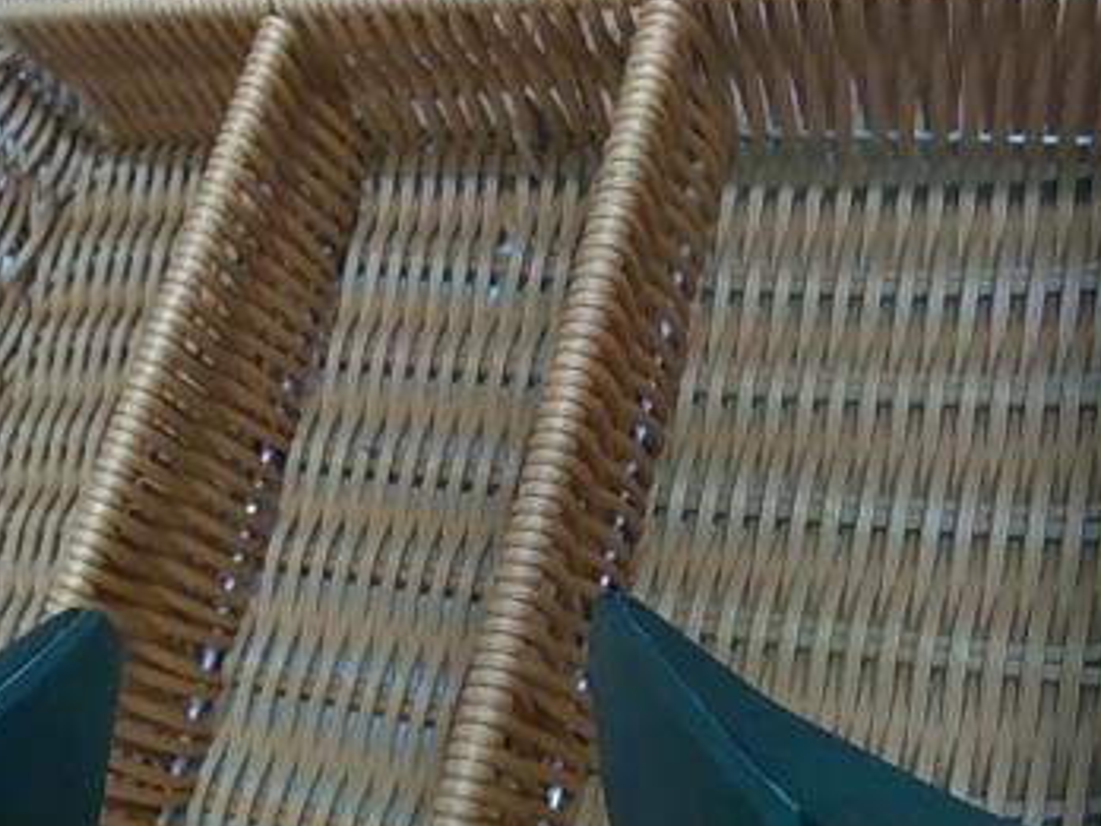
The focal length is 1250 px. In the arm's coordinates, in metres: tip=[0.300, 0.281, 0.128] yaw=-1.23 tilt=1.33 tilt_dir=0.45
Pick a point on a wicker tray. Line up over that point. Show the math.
Wicker tray: pixel (811, 223)
Going straight down, the gripper lands at: (490, 716)
Offset right in the image ≈ 0.056 m
Offset up in the image ≈ 0.104 m
Image right, in the arm's axes = (cos(yaw), sin(yaw)) = (cos(-1.23), sin(-1.23)) = (0.334, -0.942)
Image up, in the arm's axes = (-sin(yaw), cos(yaw)) = (0.942, 0.334)
Move = offset right · image right + offset up · image up = 0.056 · (0.334, -0.942) + 0.104 · (0.942, 0.334) = (0.117, -0.018) m
New position = tip + move = (0.300, 0.281) + (0.117, -0.018) = (0.417, 0.263) m
Length of the move = √(0.117² + (-0.018)²) = 0.118 m
Lined up to begin with (within 0.02 m)? 0.118 ≥ 0.02, so no
